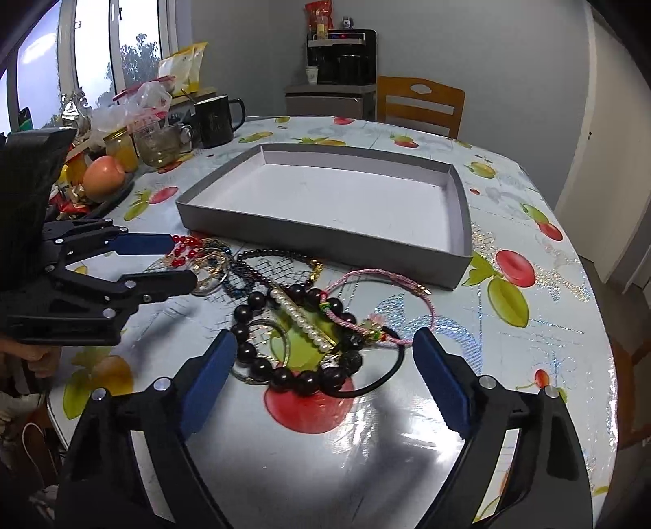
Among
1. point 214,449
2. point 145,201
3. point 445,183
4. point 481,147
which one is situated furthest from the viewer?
point 481,147

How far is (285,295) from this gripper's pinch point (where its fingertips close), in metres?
0.052

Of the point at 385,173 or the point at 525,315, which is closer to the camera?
the point at 525,315

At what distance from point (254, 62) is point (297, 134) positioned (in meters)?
1.143

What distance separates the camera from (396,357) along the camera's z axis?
0.150m

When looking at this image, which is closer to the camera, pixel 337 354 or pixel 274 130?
pixel 337 354

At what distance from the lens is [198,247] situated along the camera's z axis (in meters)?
0.231

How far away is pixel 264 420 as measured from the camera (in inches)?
4.81

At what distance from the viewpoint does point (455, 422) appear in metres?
0.066

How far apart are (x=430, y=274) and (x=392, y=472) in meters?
0.142

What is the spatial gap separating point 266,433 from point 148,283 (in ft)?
0.364

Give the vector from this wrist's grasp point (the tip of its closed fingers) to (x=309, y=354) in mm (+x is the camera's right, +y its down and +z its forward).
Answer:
(-9, 19, 25)

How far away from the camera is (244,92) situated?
44.81 inches

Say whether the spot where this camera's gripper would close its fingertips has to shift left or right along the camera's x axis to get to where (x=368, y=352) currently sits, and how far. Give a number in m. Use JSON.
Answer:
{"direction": "right", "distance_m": 0.029}

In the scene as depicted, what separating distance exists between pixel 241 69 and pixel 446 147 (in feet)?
4.122

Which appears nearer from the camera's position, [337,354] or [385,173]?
[337,354]

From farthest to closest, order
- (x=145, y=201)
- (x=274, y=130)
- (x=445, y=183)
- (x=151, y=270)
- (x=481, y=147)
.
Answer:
1. (x=481, y=147)
2. (x=274, y=130)
3. (x=145, y=201)
4. (x=445, y=183)
5. (x=151, y=270)

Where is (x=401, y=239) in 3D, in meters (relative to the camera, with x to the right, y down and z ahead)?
(0.075, -0.027, 0.229)

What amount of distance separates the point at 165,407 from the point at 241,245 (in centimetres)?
18.8

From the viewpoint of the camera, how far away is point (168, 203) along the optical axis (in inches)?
12.37

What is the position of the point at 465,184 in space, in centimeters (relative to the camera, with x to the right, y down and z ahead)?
(22.2, -12.9, 32.7)

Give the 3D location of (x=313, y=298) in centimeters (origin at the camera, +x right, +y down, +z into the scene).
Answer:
(-0.6, 2.1, 17.1)

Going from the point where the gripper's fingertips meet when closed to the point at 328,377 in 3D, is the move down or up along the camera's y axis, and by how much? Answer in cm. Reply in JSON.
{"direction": "down", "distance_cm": 2.5}

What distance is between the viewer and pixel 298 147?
0.342m

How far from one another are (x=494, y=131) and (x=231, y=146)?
1330mm

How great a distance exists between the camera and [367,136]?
480 mm

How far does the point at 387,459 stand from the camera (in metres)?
0.103
